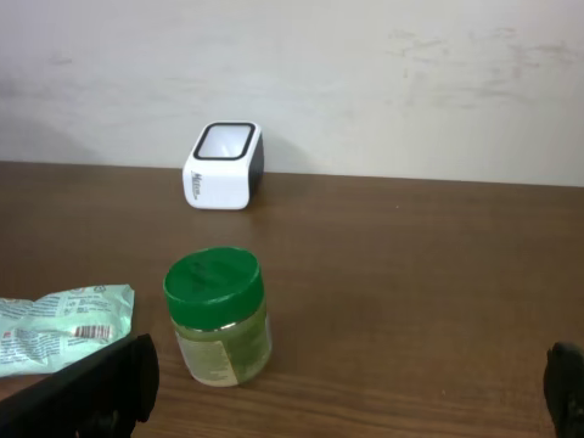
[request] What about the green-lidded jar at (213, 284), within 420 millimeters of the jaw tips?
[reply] Yes
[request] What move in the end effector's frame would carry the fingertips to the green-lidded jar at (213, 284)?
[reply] 85 millimeters left, 78 millimeters down and 147 millimeters forward
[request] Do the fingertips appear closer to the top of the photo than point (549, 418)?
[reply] Yes
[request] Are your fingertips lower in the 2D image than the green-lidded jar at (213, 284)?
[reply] Yes
